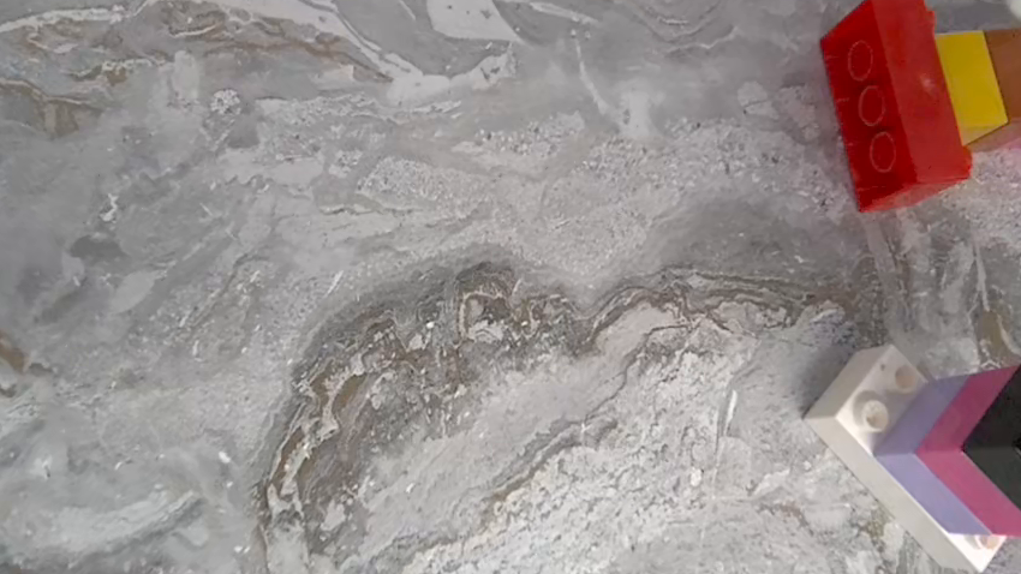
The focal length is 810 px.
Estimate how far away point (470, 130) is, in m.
0.275
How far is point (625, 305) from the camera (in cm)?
27.1
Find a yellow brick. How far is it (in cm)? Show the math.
Position in the image: (966, 59)
Opposite edges: (958, 33), (987, 137)
Size in the image = √((987 - 958)² + (137 - 33)²) = 108 px
Actual size ≈ 3.5 cm
Depth = focal length · actual size / size in the image = 810 · 3.5 / 108 = 26.2 cm
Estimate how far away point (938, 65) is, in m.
0.269
